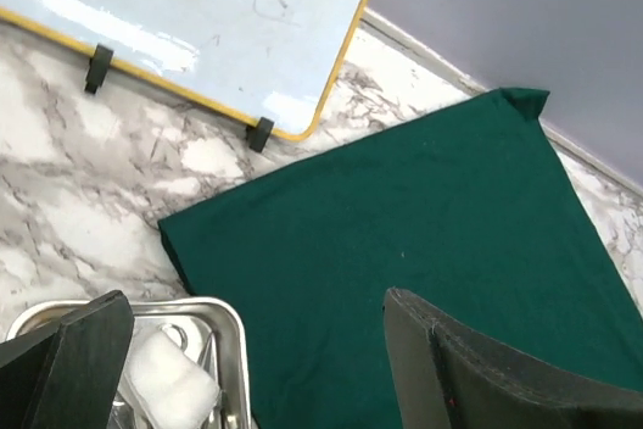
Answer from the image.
Question: Tell me how far the end effector's fingertips are from the wood-framed whiteboard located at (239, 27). Report lengths in inches. No need to be exact.
Answer: 13 inches

Question: Lateral shift needed to align the end effector with the tray located at (203, 317), in inches? No need to be exact.
Answer: 2 inches left

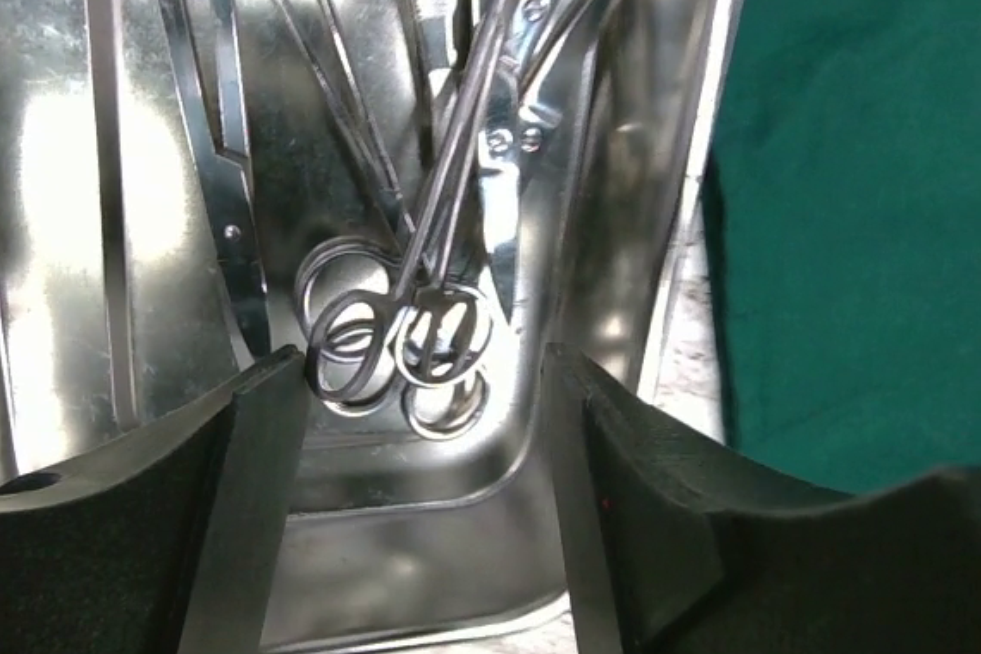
Question: Tell me how far the end effector's fingertips are from the dark green fabric drape. Report lengths in inches. No need to be exact.
Answer: 6 inches

Question: Lateral shift needed to align the end effector with the scissors located at (222, 167), in inches? No need to be exact.
Answer: 2 inches left

